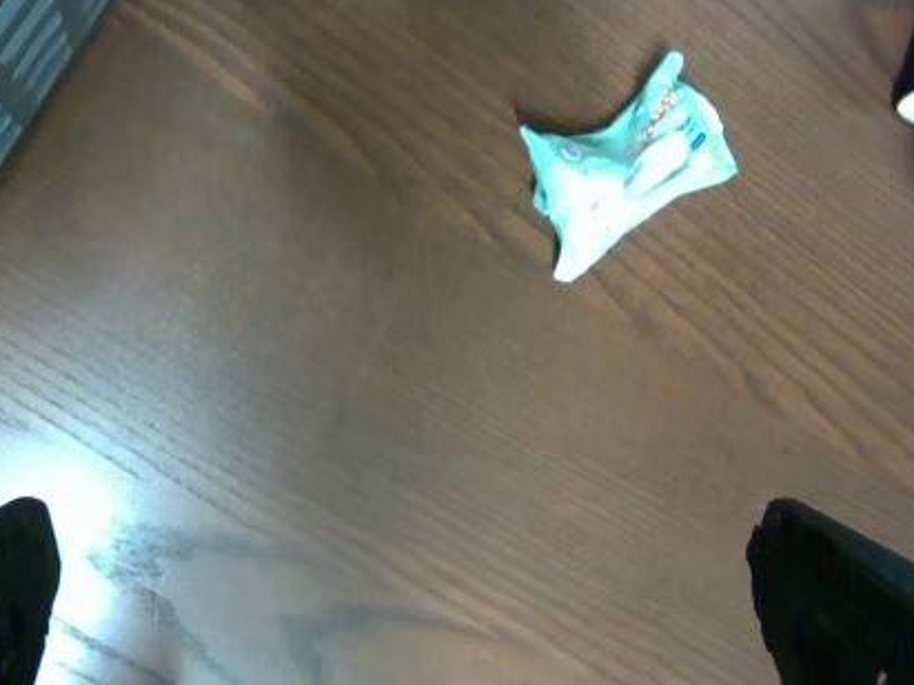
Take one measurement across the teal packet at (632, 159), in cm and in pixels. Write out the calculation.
Real size ≈ 10.4 cm
Endpoints: (536, 209), (716, 117)
Apparent size = sqrt((716 - 536)^2 + (209 - 117)^2) = 202 px
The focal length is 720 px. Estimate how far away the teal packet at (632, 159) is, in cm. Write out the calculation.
Depth = focal length * real size / apparent size = 720 * 10.4 / 202 = 37.1 cm
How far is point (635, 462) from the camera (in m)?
0.399
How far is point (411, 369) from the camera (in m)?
0.370
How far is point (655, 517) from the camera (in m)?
0.402
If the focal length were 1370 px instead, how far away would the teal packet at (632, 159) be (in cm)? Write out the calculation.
Depth = focal length * real size / apparent size = 1370 * 10.4 / 202 = 70.5 cm
